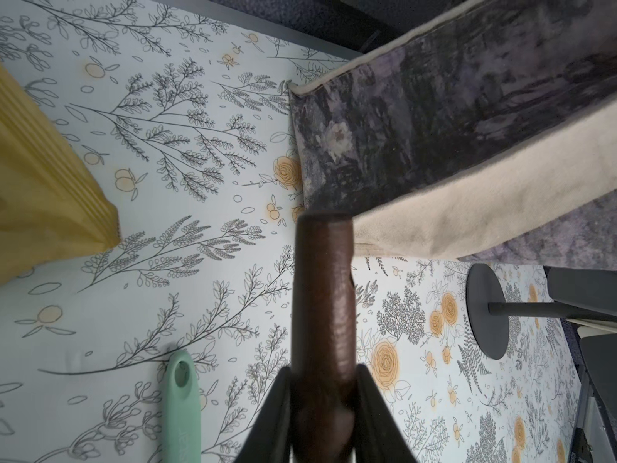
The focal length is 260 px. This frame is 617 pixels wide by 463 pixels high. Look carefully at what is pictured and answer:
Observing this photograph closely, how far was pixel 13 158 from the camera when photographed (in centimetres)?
11.4

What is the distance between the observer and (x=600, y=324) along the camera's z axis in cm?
29.8

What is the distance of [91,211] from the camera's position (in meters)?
0.13

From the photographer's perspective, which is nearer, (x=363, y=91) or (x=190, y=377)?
(x=190, y=377)

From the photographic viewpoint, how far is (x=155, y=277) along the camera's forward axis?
0.16 m

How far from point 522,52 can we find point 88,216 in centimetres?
29.6

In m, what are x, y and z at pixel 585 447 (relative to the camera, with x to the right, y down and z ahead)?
(0.580, 0.422, 0.517)

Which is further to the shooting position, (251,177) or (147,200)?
(251,177)

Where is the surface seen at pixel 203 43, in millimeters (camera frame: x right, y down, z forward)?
(-85, -142, 213)

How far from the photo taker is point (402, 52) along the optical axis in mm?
211

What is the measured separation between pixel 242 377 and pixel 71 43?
223 millimetres

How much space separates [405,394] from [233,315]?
201 millimetres

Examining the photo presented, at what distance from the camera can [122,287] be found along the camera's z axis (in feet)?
0.50

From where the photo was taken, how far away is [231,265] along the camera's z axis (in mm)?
190

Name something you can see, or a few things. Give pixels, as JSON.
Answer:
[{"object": "dark brown handle", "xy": [323, 288]}]

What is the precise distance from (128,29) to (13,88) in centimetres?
10.1

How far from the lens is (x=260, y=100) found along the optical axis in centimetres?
23.4

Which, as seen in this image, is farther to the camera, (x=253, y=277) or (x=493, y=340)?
(x=493, y=340)
